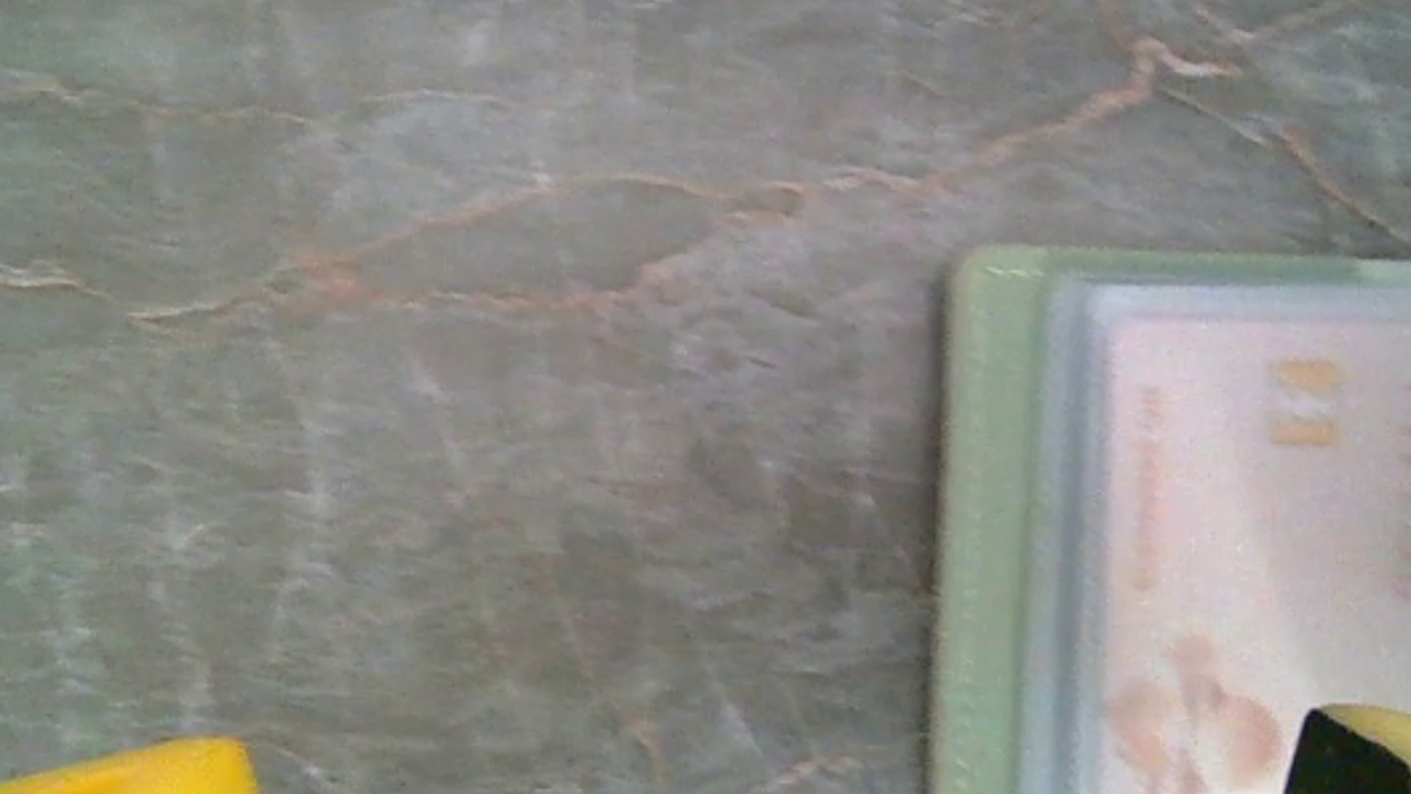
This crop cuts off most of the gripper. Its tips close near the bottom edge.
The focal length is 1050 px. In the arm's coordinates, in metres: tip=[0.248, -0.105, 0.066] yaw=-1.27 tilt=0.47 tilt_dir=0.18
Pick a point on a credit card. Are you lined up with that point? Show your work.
Credit card: at (1278, 536)
Spot straight below the gripper: (751, 623)
Gap right in the image ≈ 0.071 m
Gap up in the image ≈ 0.013 m
Image right, in the arm's axes = (cos(yaw), sin(yaw)) = (cos(-1.27), sin(-1.27)) = (0.296, -0.955)
Image up, in the arm's axes = (-sin(yaw), cos(yaw)) = (0.955, 0.296)
Move = gap right × image right + gap up × image up = 0.071 × (0.296, -0.955) + 0.013 × (0.955, 0.296) = (0.033, -0.064) m
New position = tip + move = (0.248, -0.105) + (0.033, -0.064) = (0.281, -0.169) m
Length of the move = √(0.033² + (-0.064)²) = 0.072 m
Lined up (within 0.02 m)? 0.072 ≥ 0.02, so no
